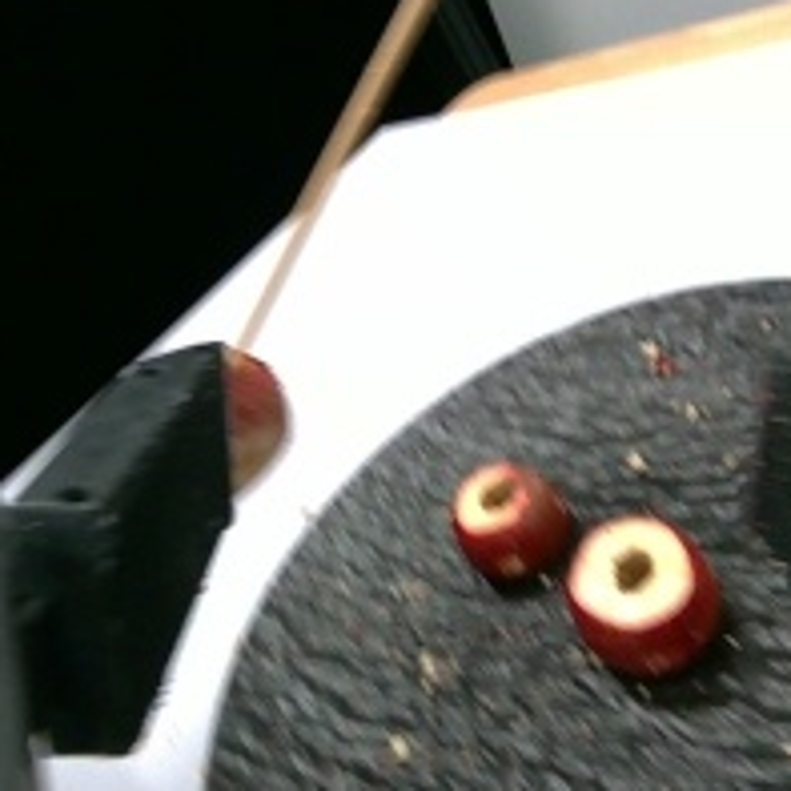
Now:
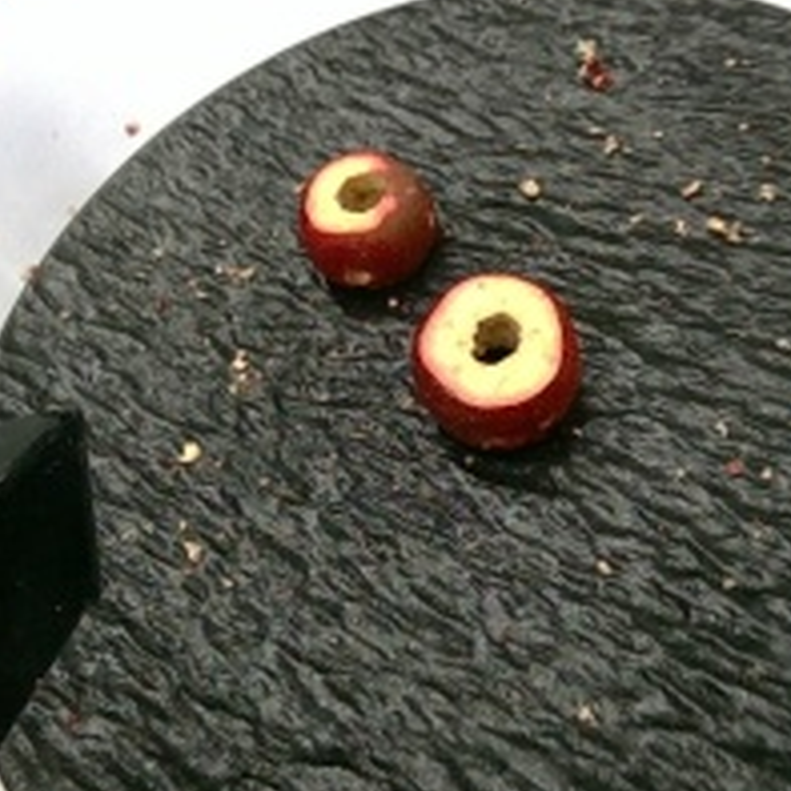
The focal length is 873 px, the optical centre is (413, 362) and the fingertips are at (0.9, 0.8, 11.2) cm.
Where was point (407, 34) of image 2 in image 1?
[509, 379]
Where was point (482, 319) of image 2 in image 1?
[615, 555]
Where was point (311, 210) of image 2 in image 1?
[461, 518]
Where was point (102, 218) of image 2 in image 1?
[296, 573]
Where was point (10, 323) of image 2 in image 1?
[235, 672]
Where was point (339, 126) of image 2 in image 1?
[470, 459]
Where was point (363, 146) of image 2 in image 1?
[492, 462]
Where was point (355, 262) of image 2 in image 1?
[505, 549]
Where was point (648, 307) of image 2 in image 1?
[761, 523]
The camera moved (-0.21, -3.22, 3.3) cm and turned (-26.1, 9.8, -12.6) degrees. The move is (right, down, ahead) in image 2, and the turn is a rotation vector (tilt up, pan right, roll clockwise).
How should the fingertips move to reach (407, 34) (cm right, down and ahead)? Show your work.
Match in image 1: (509, 379)
Lens distortion: small
Without the rotation = (509, 379) rotated by (26.1, -9.8, 12.6) degrees = (400, -35)
Shift in y = -35 - 34 = -69 px
Pixels from centre = -35 - 362 = -397 px
Depth = (focal length · move down - pixels from centre · move ahead) / shift = (873 · (-3.22) - (-397) · 3.3) / (-69) = (-2811.06 - (-1310.1)) / (-69) = -1500.96 / (-69) = 21.8 cm
Right of the camera = (x - centre x) · depth / focal length = (407 - 413) · 21.8 / 873 = -0.1 cm
Down from the camera = (y - centre y) · depth / focal length = (34 - 362) · 21.8 / 873 = -8.2 cm
From the fingertips = (right, down, depth) - fingertips = (-0.1, -8.2, 21.8) - (0.9, 0.8, 11.2) = (-1.0, -9.0, 10.6) cm
Between the fingers? no
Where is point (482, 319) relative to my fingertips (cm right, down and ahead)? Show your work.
Match in image 1: (615, 555)
Lens distortion: small
Without the rotation = (615, 555) rotated by (26.1, -9.8, 12.6) degrees = (459, 175)
Shift in y = 175 - 319 = -144 px
Pixels from centre = 175 - 362 = -187 px
Depth = (focal length · move down - pixels from centre · move ahead) / shift = (873 · (-3.22) - (-187) · 3.3) / (-144) = (-2811.06 - (-617.1)) / (-144) = -2193.96 / (-144) = 15.2 cm
Right of the camera = (x - centre x) · depth / focal length = (482 - 413) · 15.2 / 873 = 1.2 cm
Down from the camera = (y - centre y) · depth / focal length = (319 - 362) · 15.2 / 873 = -0.7 cm
From the fingertips = (right, down, depth) - fingertips = (1.2, -0.7, 15.2) - (0.9, 0.8, 11.2) = (0.3, -1.5, 4.0) cm
Between the fingers? no
